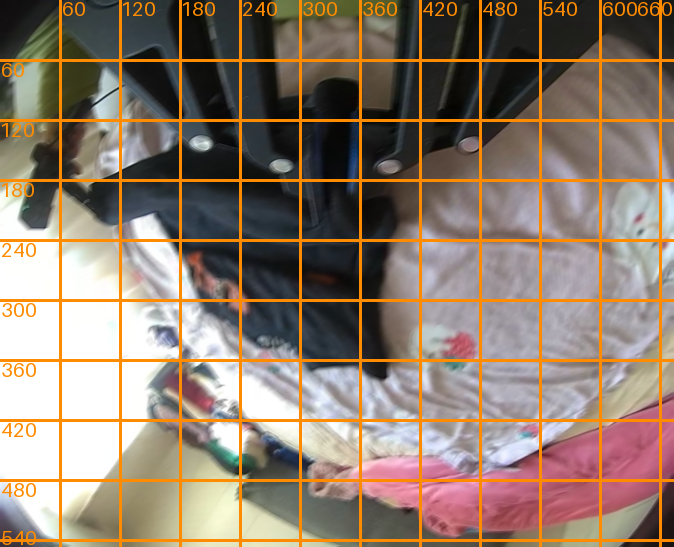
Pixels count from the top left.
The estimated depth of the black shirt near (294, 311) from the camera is 33.3 cm.
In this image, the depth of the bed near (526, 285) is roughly 19.9 cm.
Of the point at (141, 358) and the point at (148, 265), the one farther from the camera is the point at (141, 358).
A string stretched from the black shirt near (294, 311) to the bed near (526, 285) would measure 27.3 cm.
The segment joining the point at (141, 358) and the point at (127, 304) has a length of 42.0 cm.
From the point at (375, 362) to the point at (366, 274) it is 13.2 cm.
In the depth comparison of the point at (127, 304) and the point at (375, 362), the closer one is the point at (375, 362).
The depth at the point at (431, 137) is 6.1 cm.
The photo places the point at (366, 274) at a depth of 26.0 cm.
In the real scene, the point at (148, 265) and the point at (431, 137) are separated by 72.4 cm, point to point.
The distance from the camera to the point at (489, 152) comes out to 14.5 cm.
